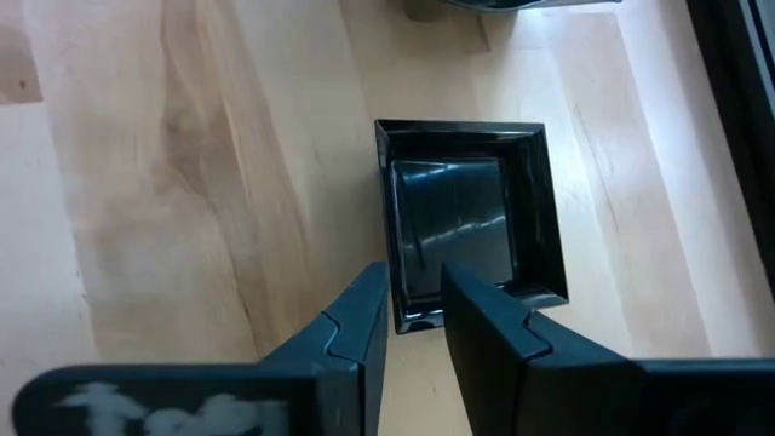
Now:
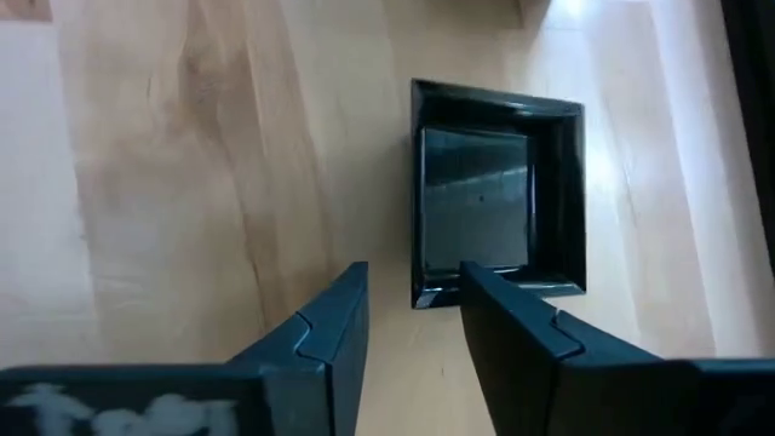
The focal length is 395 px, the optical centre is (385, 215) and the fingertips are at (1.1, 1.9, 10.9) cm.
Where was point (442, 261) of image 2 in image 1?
[423, 286]
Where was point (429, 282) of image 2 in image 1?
[412, 306]
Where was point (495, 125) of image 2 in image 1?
[464, 151]
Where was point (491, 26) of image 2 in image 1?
[457, 52]
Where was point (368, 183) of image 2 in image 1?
[347, 220]
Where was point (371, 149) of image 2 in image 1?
[346, 188]
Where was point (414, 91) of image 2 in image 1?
[379, 131]
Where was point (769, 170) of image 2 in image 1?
[753, 164]
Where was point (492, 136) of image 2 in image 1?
[462, 161]
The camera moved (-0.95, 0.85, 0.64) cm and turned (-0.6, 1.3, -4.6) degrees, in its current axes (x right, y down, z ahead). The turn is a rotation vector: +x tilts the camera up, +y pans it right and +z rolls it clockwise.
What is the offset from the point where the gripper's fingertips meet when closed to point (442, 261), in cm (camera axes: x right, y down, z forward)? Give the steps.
Match in image 1: (423, 286)
Lens distortion: small
Corrected for the turn = (423, 286) rotated by (0.6, -1.3, 4.6) degrees = (408, 284)
Disparity in x = 408 - 442 = -34 px
Pixels from centre = 408 - 385 = 23 px
Depth = (focal length * move right - pixels from centre * move ahead) / disparity = (395 * (-0.95) - 23 * 0.64) / (-34) = (-375.25 - 14.72) / (-34) = -389.97 / (-34) = 11.5 cm
Right of the camera = (x - centre x) * depth / focal length = (442 - 385) * 11.5 / 395 = 1.7 cm
Down from the camera = (y - centre y) * depth / focal length = (261 - 215) * 11.5 / 395 = 1.3 cm
Offset = (right, down, depth) - fingertips = (1.7, 1.3, 11.5) - (1.1, 1.9, 10.9) = (0.6, -0.6, 0.6) cm
Between the fingers? maybe
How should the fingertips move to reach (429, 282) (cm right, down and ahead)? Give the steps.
Match in image 1: (412, 306)
Lens distortion: small
Corrected for the turn = (412, 306) rotated by (0.6, -1.3, 4.6) degrees = (396, 303)
Disparity in x = 396 - 429 = -33 px
Pixels from centre = 396 - 385 = 11 px
Depth = (focal length * move right - pixels from centre * move ahead) / disparity = (395 * (-0.95) - 11 * 0.64) / (-33) = (-375.25 - 7.04) / (-33) = -382.29 / (-33) = 11.6 cm
Right of the camera = (x - centre x) * depth / focal length = (429 - 385) * 11.6 / 395 = 1.3 cm
Down from the camera = (y - centre y) * depth / focal length = (282 - 215) * 11.6 / 395 = 2.0 cm
Offset = (right, down, depth) - fingertips = (1.3, 2.0, 11.6) - (1.1, 1.9, 10.9) = (0.2, 0.1, 0.7) cm
Between the fingers? maybe
